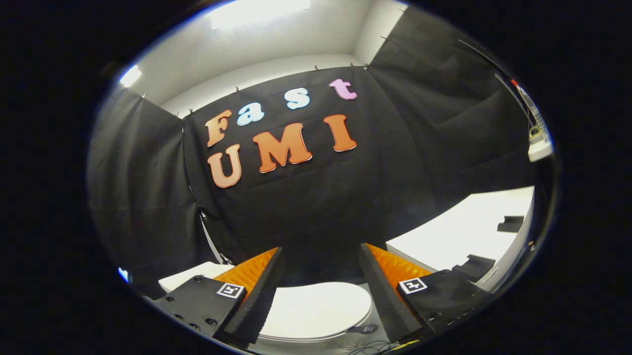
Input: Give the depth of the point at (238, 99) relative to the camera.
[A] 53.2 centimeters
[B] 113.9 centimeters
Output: B
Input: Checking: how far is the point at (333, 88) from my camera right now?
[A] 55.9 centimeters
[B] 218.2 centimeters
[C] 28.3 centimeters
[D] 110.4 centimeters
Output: D
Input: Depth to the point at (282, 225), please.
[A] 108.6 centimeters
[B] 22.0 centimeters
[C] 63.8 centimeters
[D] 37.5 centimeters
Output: A
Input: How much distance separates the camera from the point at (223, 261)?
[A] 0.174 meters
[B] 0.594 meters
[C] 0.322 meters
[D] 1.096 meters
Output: D
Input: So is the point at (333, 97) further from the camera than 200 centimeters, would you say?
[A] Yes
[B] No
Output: B
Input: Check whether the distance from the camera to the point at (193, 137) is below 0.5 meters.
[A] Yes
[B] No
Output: B
